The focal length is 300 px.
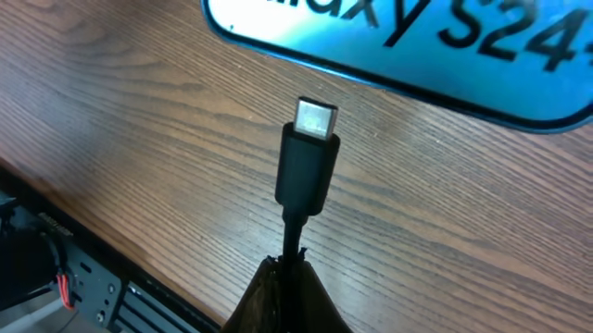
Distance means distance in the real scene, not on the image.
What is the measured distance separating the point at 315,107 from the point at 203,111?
0.206 meters

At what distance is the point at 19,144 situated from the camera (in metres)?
0.341

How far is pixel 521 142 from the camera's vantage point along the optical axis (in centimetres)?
19.6

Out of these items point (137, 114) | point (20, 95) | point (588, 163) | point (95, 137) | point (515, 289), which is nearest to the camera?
point (588, 163)

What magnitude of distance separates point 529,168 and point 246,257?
0.230 meters

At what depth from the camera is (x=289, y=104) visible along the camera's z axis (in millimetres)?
238

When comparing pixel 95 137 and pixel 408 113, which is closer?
pixel 408 113

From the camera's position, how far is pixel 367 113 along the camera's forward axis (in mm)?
222

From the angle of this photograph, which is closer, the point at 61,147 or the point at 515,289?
the point at 515,289

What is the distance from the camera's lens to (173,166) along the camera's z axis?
0.924 ft

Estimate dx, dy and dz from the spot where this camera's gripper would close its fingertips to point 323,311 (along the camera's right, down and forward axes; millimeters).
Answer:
(6, -4, -32)

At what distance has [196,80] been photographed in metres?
0.259

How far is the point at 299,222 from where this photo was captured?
9.1 cm

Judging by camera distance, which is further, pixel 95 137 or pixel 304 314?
pixel 95 137

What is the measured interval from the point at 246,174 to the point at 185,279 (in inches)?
5.23

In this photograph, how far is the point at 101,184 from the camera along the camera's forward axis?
1.028 feet

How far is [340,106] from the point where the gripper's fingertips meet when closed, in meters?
0.158

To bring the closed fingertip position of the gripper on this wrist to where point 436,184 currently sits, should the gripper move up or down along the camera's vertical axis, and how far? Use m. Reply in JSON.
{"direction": "up", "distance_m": 0.021}

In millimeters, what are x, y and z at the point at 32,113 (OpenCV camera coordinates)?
(-286, -57, 326)

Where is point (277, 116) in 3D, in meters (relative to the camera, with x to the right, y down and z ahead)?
(-0.013, -0.040, 0.243)

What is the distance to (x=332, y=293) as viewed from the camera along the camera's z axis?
25.6cm

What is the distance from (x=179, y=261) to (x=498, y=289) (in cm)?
27.6

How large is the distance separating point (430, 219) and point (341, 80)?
0.122m

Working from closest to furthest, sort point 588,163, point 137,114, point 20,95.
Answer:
point 588,163 < point 137,114 < point 20,95

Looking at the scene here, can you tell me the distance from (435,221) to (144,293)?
0.278m

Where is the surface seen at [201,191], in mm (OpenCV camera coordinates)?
(-85, 24, 277)

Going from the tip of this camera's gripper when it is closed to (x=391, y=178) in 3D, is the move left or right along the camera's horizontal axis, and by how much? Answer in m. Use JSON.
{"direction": "right", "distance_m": 0.073}
